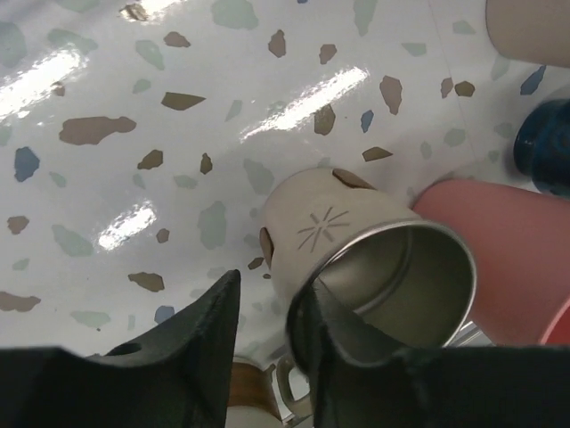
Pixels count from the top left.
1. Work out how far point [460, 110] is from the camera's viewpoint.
0.197 m
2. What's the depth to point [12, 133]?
0.143 m
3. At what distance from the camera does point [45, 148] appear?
0.148 m
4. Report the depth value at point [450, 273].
0.136 m
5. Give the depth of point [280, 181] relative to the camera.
0.185 m
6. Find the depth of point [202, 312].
0.096 m
